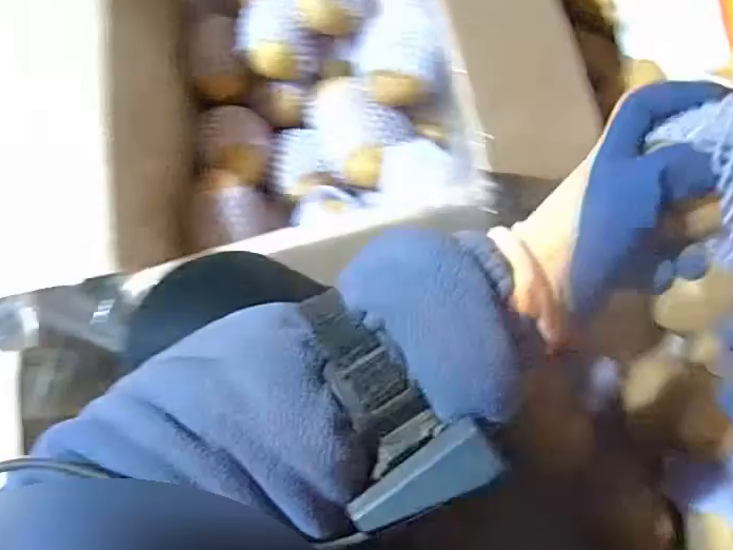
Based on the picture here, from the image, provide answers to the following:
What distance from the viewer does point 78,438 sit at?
0.266m

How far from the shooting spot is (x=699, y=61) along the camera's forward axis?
25.68 inches

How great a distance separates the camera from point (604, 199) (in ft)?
0.897

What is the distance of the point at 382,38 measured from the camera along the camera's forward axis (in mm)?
623

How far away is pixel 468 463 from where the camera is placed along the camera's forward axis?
26.4 cm

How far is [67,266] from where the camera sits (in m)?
0.470

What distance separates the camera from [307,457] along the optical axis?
257 mm

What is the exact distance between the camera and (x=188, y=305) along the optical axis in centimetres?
39.7
